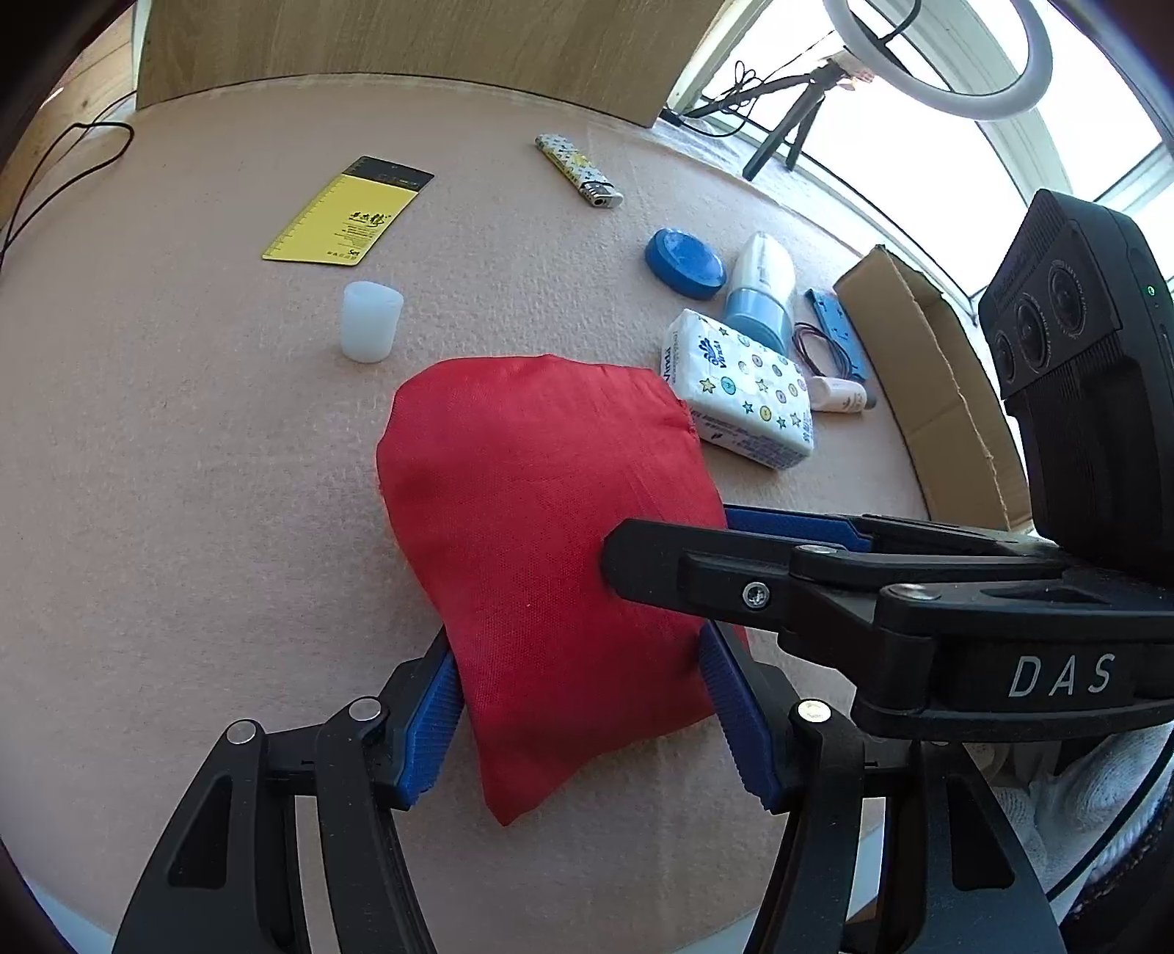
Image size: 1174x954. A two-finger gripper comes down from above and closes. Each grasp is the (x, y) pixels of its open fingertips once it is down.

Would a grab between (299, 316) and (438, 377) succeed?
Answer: Yes

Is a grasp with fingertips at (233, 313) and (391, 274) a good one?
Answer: No

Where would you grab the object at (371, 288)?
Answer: [[284, 368], [453, 313]]

